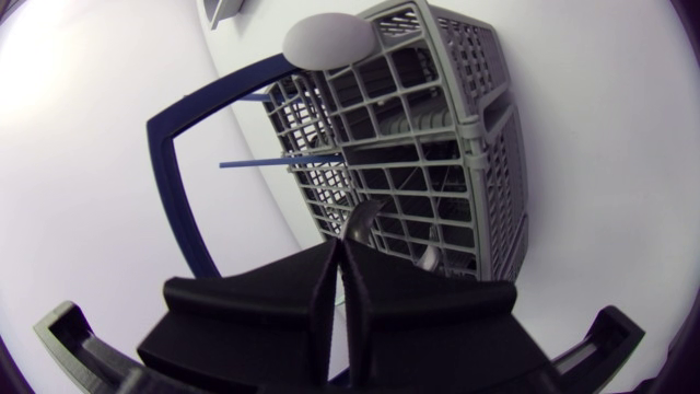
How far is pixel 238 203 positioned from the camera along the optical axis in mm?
625

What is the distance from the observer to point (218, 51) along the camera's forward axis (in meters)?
0.526

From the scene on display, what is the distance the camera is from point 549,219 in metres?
0.158

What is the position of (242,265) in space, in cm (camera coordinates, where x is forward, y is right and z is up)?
(61.0, -26.5, -23.6)

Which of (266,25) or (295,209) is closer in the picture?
(266,25)

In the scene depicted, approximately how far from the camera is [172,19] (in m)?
0.516

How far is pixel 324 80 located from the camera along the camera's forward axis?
12.0 cm

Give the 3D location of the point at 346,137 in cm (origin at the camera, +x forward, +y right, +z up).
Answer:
(12.9, 0.3, 2.2)

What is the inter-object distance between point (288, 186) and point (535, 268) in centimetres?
48.6

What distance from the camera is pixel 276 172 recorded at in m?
0.563

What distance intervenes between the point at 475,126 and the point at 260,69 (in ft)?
0.295

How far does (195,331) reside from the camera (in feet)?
0.112

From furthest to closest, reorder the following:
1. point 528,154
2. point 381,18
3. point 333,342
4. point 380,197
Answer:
point 333,342
point 528,154
point 380,197
point 381,18

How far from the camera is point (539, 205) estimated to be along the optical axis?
16.3 centimetres

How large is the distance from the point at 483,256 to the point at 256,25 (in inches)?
17.48

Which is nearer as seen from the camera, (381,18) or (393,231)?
(381,18)

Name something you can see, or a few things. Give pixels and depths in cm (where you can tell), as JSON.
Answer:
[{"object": "thin silver cutlery handle", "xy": [361, 213], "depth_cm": 12.2}, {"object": "spoon", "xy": [327, 41]}]

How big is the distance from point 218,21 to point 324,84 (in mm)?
390
